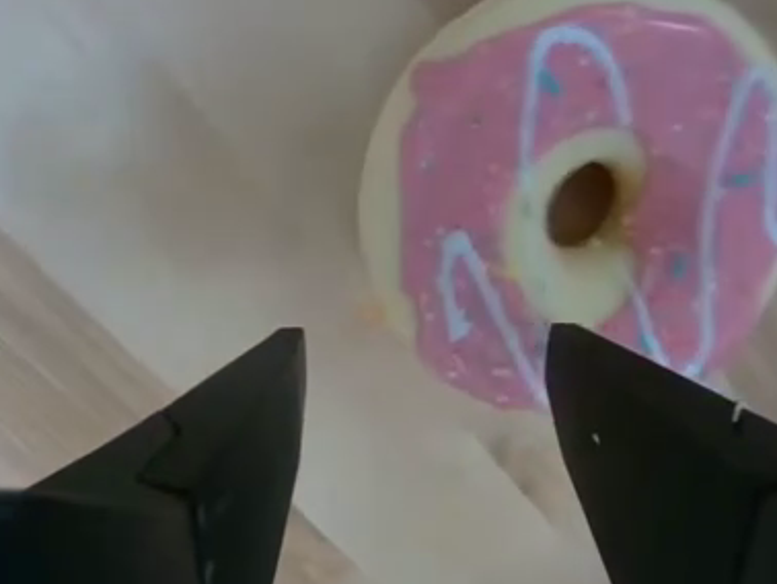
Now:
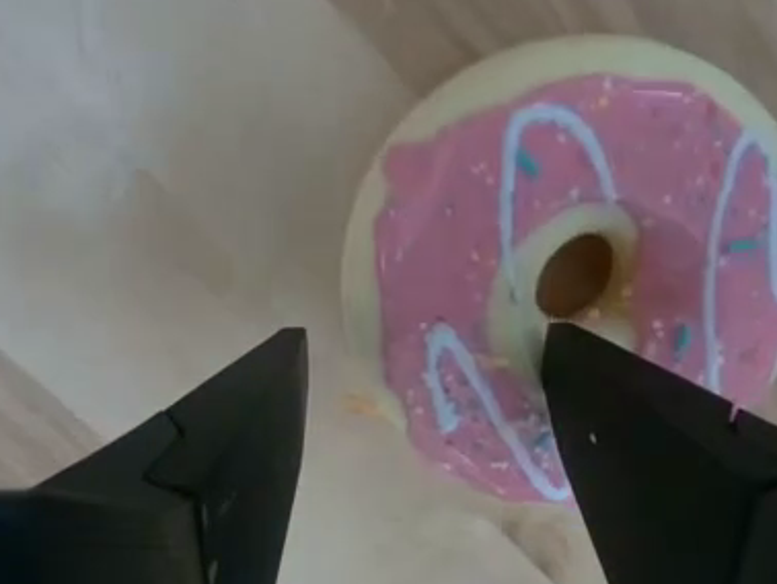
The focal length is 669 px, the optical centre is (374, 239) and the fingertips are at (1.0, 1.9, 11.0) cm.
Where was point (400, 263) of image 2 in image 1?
[423, 170]
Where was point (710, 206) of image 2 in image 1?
[715, 137]
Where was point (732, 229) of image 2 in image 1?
[734, 161]
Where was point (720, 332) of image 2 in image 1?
[714, 260]
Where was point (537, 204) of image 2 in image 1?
[555, 124]
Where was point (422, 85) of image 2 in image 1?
[445, 14]
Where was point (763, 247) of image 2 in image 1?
[760, 181]
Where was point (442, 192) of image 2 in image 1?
[468, 105]
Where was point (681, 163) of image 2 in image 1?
[691, 94]
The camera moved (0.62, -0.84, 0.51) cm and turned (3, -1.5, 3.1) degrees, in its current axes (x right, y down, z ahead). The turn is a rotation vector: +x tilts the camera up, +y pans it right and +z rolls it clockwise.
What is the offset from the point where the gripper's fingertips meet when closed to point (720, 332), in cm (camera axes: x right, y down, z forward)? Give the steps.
Match in image 1: (714, 260)
Lens distortion: small
Without the rotation = (714, 260) rotated by (-3, 1.5, -3.1) degrees = (739, 276)
Disparity in y = 276 - 332 = -56 px
Pixels from centre = 276 - 239 = 37 px
Depth = (focal length * move down - pixels from centre * move ahead) / disparity = (669 * (-0.84) - 37 * 0.51) / (-56) = (-561.96 - 18.87) / (-56) = -580.83 / (-56) = 10.4 cm
Right of the camera = (x - centre x) * depth / focal length = (720 - 374) * 10.4 / 669 = 5.4 cm
Down from the camera = (y - centre y) * depth / focal length = (332 - 239) * 10.4 / 669 = 1.4 cm
From the fingertips = (right, down, depth) - fingertips = (5.4, 1.4, 10.4) - (1.0, 1.9, 11.0) = (4.4, -0.5, -0.6) cm
Between the fingers? maybe
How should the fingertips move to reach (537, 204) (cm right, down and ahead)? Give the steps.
Match in image 1: (555, 124)
Lens distortion: small
Without the rotation = (555, 124) rotated by (-3, 1.5, -3.1) degrees = (567, 149)
Disparity in y = 149 - 204 = -55 px
Pixels from centre = 149 - 239 = -90 px
Depth = (focal length * move down - pixels from centre * move ahead) / disparity = (669 * (-0.84) - (-90) * 0.51) / (-55) = (-561.96 - (-45.9)) / (-55) = -516.06 / (-55) = 9.4 cm
Right of the camera = (x - centre x) * depth / focal length = (537 - 374) * 9.4 / 669 = 2.3 cm
Down from the camera = (y - centre y) * depth / focal length = (204 - 239) * 9.4 / 669 = -0.5 cm
From the fingertips = (right, down, depth) - fingertips = (2.3, -0.5, 9.4) - (1.0, 1.9, 11.0) = (1.3, -2.4, -1.6) cm
Between the fingers? no
